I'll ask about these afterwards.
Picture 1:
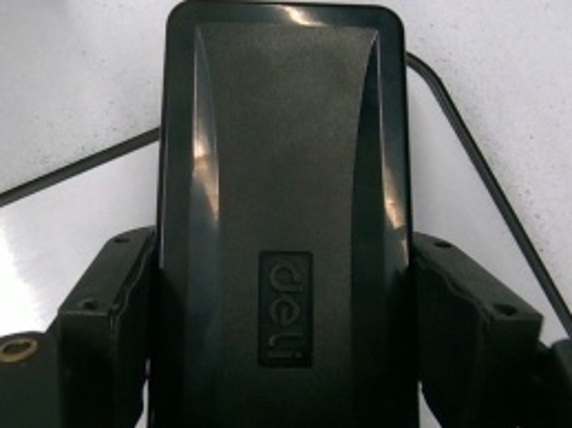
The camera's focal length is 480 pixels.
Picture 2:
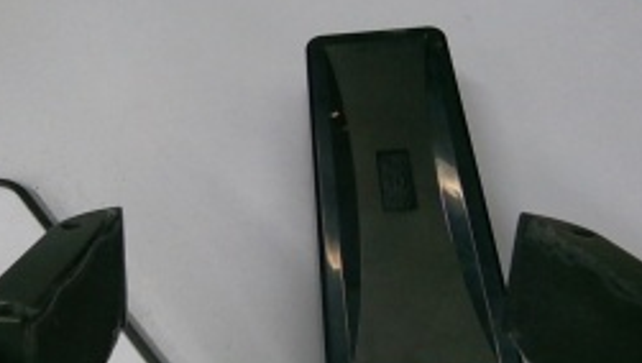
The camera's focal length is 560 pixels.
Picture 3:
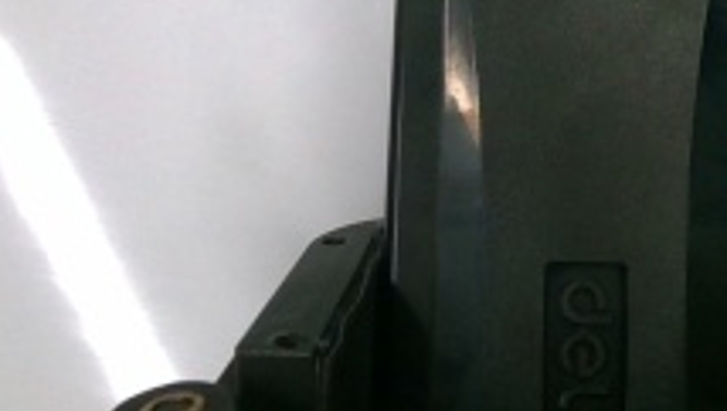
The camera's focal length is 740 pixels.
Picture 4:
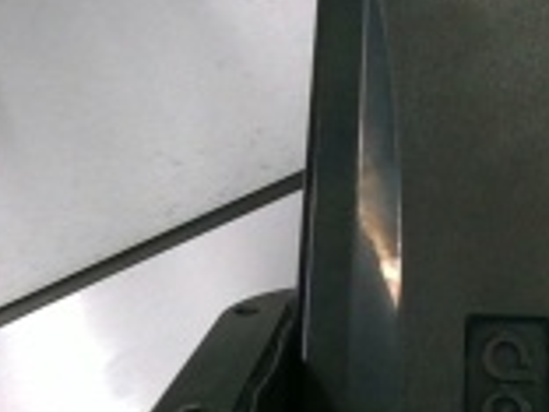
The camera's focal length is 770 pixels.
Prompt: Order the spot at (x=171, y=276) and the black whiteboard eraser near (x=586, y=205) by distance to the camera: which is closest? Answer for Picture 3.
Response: the black whiteboard eraser near (x=586, y=205)

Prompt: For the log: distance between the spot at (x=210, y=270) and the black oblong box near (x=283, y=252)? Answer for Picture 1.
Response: about 1.2cm

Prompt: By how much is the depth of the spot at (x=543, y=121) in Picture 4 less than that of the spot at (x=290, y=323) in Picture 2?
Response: 9.4cm

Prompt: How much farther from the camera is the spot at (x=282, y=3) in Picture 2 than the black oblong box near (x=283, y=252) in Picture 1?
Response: 16.7cm

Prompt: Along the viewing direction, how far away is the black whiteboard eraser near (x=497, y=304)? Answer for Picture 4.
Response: about 7.4cm

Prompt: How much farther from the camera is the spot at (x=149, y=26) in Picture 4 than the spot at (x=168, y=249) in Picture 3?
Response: 4.2cm

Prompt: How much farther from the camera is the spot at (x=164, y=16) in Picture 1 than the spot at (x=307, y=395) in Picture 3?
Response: 6.9cm

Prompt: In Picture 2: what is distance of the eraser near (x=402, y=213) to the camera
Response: about 16.2cm

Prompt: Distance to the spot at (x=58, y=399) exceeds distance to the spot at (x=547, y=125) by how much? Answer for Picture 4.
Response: about 6.1cm

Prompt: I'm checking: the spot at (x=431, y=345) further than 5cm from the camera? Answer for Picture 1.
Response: yes

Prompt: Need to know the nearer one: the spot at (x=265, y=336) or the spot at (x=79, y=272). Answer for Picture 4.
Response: the spot at (x=265, y=336)

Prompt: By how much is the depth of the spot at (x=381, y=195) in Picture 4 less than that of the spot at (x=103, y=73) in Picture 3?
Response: 5.0cm

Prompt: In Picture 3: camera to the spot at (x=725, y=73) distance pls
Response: about 7.8cm

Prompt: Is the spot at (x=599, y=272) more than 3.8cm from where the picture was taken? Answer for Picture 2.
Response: yes

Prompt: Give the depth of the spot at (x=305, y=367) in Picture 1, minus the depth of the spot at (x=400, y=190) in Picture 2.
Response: -9.0cm

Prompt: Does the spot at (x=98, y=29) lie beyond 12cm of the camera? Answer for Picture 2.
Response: yes

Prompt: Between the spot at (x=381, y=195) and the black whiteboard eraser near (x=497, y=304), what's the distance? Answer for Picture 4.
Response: about 1.7cm

